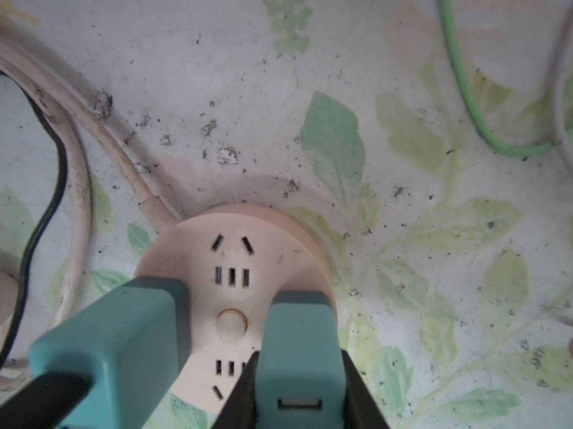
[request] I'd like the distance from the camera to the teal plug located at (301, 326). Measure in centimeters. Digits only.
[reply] 8.3
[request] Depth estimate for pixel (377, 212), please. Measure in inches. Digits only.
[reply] 5.0
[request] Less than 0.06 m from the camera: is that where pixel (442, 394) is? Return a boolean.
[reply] false
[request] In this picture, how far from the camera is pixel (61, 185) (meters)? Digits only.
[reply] 0.142
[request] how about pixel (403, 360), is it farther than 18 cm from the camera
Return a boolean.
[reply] false
